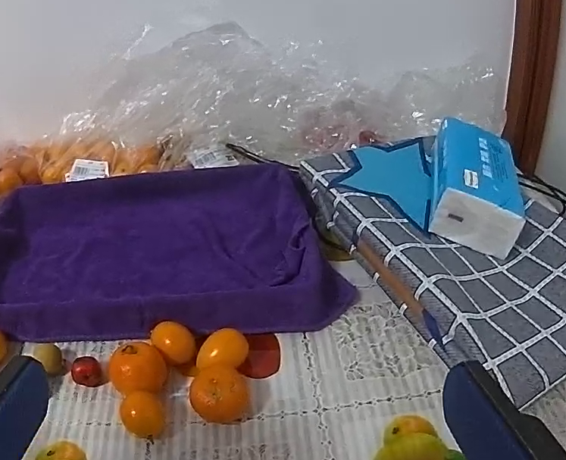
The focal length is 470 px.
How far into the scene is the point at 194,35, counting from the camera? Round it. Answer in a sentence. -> Along the camera's viewing axis, the point at 194,35 is 57 cm out.
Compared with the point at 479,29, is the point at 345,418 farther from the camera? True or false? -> False.
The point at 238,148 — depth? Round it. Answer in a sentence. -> The depth of the point at 238,148 is 56 cm.
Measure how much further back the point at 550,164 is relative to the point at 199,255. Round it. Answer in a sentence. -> Along the viewing axis, the point at 550,164 lies beyond the point at 199,255 by 21 cm.
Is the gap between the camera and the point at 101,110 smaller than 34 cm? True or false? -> False.
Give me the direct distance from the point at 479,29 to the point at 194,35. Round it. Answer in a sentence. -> As the crow flies, the point at 479,29 to the point at 194,35 is 42 cm.
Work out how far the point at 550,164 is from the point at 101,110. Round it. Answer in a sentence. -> Between the point at 550,164 and the point at 101,110, the distance is 69 cm.
